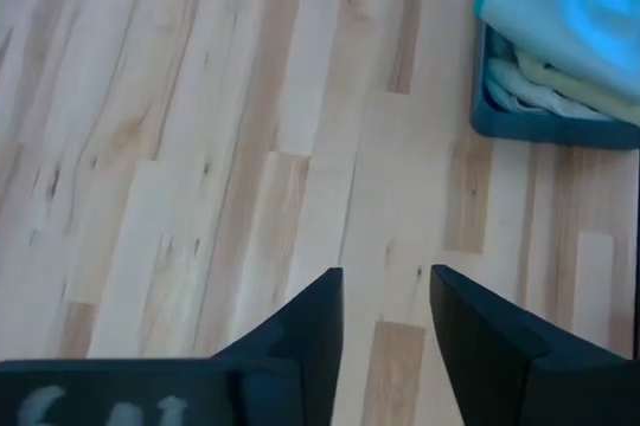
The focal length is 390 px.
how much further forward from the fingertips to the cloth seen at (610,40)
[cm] 21.3
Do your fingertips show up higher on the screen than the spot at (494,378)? yes
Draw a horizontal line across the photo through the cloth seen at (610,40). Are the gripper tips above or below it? below
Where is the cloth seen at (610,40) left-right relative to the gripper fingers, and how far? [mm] 183 to the right
